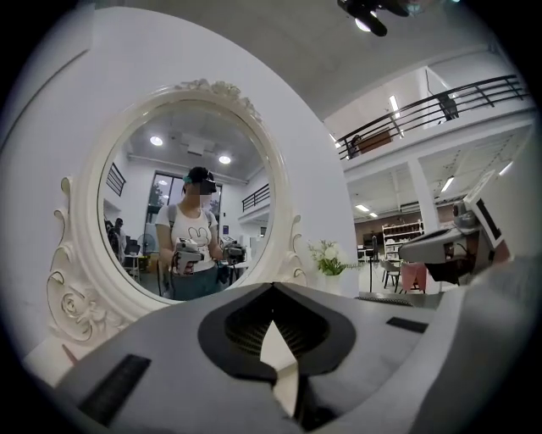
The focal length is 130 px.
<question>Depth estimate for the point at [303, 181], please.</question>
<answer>56.2 centimetres</answer>
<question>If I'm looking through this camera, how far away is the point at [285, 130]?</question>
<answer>57.7 centimetres</answer>
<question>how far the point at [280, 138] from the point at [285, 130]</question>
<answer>9.7 centimetres</answer>
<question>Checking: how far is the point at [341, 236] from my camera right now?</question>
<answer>71.1 centimetres</answer>
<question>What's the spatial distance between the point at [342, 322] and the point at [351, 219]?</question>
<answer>101.3 centimetres</answer>
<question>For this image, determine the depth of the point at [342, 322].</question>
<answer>4.5 centimetres</answer>
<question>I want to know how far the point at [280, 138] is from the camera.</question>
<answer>53.0 centimetres</answer>
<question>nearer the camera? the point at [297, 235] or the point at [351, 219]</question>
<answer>the point at [297, 235]</answer>
